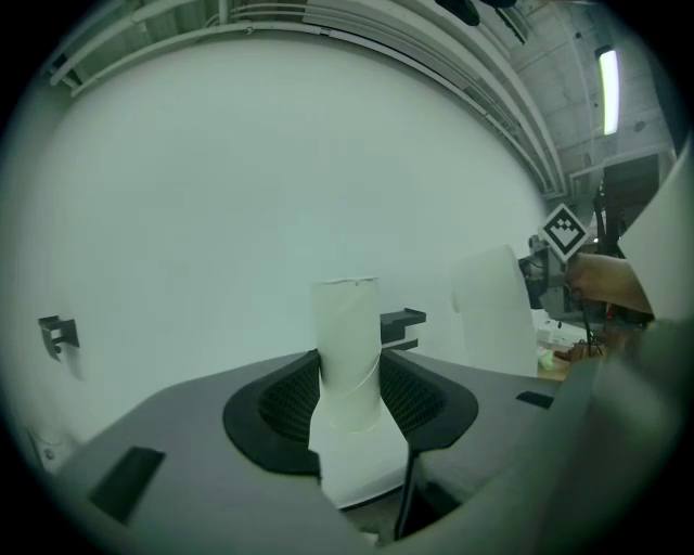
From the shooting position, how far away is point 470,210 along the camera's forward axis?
625mm

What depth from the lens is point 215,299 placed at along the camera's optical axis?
0.309 meters

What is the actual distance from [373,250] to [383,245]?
1.47 inches

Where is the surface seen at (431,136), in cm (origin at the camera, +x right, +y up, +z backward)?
(39.9, 66.8, -58.0)

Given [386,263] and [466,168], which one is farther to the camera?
[466,168]

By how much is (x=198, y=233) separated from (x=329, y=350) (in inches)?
16.35

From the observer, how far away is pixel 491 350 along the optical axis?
2.144 feet

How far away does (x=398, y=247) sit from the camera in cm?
47.4

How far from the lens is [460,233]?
1.918ft

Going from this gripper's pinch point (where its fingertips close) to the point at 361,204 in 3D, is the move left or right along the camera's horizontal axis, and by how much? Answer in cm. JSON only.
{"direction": "right", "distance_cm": 3.4}

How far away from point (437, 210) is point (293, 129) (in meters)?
0.561

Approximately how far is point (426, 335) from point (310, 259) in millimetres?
441

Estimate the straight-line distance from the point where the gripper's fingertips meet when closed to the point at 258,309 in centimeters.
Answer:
31.3

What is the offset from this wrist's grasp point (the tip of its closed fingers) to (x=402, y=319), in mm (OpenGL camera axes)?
(136, -56, -290)

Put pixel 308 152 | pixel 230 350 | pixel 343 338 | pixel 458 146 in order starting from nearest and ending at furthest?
pixel 343 338
pixel 230 350
pixel 308 152
pixel 458 146

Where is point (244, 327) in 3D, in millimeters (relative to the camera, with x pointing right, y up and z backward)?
(-233, -117, -329)

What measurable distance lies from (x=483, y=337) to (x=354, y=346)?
86.8 centimetres

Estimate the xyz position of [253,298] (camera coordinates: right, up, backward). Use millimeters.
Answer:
(-211, -50, -339)

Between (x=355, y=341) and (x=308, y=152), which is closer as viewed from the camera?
(x=355, y=341)

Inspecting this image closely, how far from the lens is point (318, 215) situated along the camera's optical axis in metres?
0.396

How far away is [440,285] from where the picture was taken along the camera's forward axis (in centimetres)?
52.9

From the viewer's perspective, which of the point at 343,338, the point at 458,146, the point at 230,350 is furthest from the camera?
the point at 458,146

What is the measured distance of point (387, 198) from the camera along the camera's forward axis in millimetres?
469

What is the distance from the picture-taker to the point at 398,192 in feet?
1.592

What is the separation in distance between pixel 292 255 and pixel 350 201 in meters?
0.219

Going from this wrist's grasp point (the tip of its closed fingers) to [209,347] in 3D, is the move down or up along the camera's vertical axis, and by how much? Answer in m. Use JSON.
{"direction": "down", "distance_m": 0.111}

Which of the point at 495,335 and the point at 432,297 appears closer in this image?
the point at 432,297
